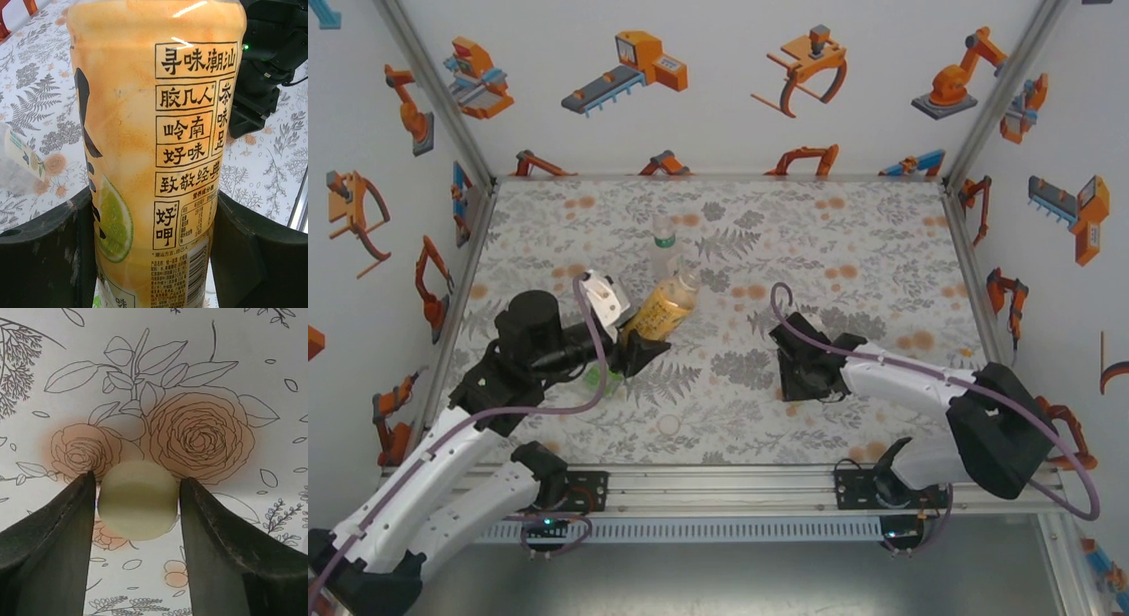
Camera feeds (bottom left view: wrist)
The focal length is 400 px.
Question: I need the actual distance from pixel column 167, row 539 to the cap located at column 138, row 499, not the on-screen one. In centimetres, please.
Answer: 3.3 centimetres

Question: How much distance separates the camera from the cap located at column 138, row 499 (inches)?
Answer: 5.6 inches

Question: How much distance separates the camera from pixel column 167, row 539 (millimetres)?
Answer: 167 millimetres

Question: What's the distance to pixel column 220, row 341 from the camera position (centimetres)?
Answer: 12.0 centimetres

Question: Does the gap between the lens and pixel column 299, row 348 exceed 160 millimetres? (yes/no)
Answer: No

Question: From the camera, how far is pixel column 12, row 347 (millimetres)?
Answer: 124 millimetres

